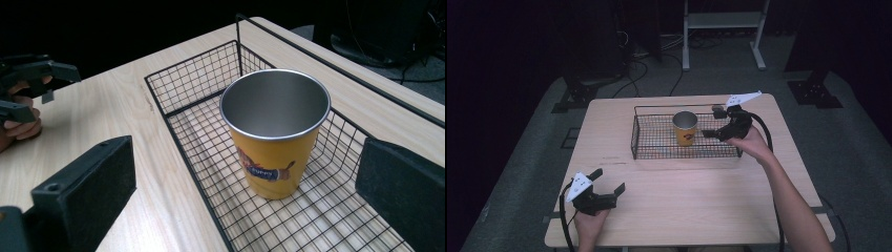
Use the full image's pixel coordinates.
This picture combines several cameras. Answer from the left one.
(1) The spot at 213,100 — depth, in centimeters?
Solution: About 36.8 centimeters.
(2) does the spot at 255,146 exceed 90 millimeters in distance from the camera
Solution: Yes.
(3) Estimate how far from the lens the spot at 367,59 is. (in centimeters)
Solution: About 136.9 centimeters.
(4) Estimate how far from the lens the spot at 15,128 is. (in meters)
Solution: About 0.340 meters.
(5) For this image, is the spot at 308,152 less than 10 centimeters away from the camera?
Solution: No.
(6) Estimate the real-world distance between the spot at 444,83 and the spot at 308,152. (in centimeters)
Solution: About 148.4 centimeters.
